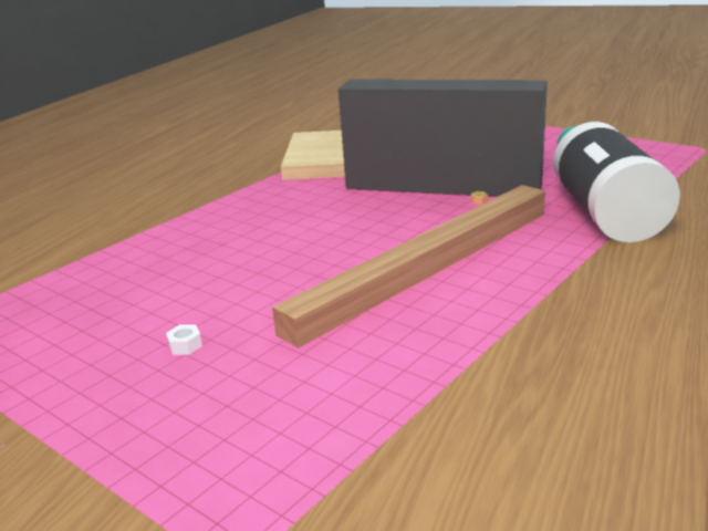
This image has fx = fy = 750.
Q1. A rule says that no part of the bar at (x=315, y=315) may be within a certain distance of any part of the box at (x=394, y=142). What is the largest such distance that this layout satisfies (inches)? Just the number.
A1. 1

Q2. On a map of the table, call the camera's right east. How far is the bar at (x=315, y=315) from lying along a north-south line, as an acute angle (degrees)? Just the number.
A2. 49

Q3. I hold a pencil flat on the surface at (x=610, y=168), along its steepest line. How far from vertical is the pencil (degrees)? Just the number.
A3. 54

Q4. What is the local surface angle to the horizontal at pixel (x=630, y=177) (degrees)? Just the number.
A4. 90

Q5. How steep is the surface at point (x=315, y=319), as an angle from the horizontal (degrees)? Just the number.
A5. 90

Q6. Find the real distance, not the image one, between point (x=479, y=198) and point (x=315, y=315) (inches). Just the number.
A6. 10

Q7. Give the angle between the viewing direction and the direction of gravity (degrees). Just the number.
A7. 63

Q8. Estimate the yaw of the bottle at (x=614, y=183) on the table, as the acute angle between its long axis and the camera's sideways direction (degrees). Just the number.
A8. 87

